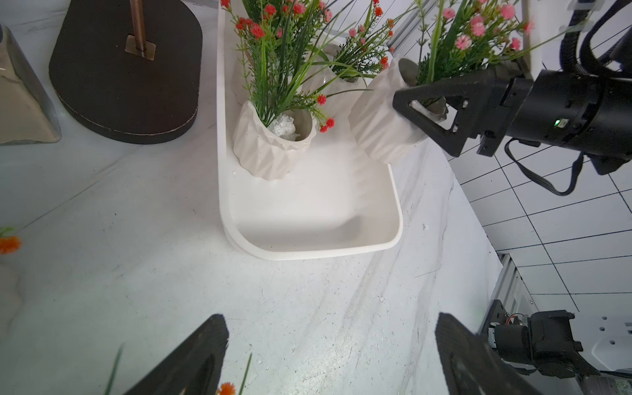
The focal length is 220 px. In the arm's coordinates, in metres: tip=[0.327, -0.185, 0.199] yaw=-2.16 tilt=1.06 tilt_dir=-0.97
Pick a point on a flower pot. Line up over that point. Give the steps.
Flower pot: pixel (268, 155)
Where the gripper would land: (229, 321)
Gap right in the picture ≈ 0.001 m
Gap up in the picture ≈ 0.161 m
Picture right, in the arm's axes = (cos(yaw), sin(yaw)) = (cos(-2.16), sin(-2.16)) = (-0.556, -0.831)
Picture up, in the arm's axes = (-sin(yaw), cos(yaw)) = (0.831, -0.556)
Move = gap right × picture right + gap up × picture up = 0.001 × (-0.556, -0.831) + 0.161 × (0.831, -0.556) = (0.133, -0.090) m
Goal = tip + move = (0.327, -0.185) + (0.133, -0.090) = (0.460, -0.275) m
Distance to move = √(0.133² + (-0.090)²) = 0.161 m
Lined up before the move (within 0.02 m)? 0.161 ≥ 0.02, so no
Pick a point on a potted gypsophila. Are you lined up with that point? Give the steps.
Potted gypsophila: pixel (472, 39)
Where the gripper would land: (229, 321)
Gap right in the picture ≈ 0.105 m
Gap up in the picture ≈ 0.198 m
Picture right, in the arm's axes = (cos(yaw), sin(yaw)) = (cos(-2.16), sin(-2.16)) = (-0.556, -0.831)
Picture up, in the arm's axes = (-sin(yaw), cos(yaw)) = (0.831, -0.556)
Move = gap right × picture right + gap up × picture up = 0.105 × (-0.556, -0.831) + 0.198 × (0.831, -0.556) = (0.106, -0.197) m
Goal = tip + move = (0.327, -0.185) + (0.106, -0.197) = (0.433, -0.382) m
Distance to move = √(0.106² + (-0.197)²) = 0.224 m
Lined up (within 0.02 m)? 0.224 ≥ 0.02, so no
